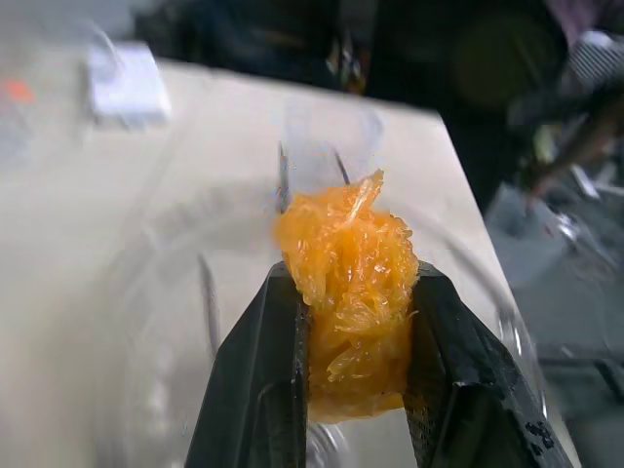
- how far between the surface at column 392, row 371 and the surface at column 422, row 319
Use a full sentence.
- The estimated distance from the surface at column 422, row 319 to the surface at column 392, row 371 is 1.3 centimeters.
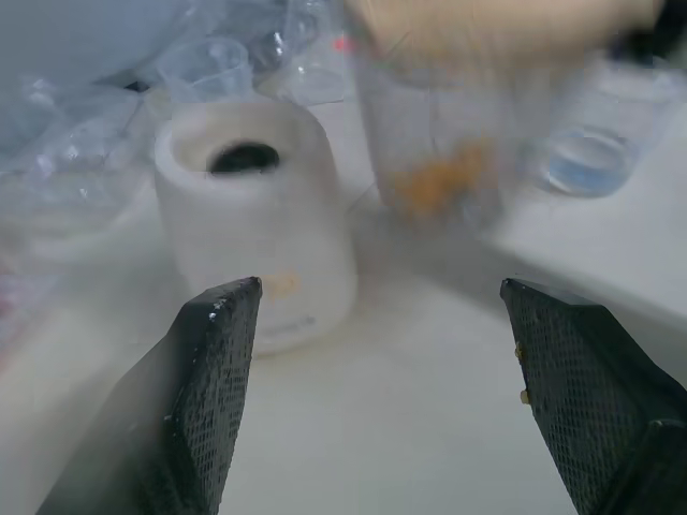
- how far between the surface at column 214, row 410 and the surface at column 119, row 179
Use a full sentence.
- The estimated distance from the surface at column 119, row 179 to the surface at column 214, row 410 is 43.8 centimeters.
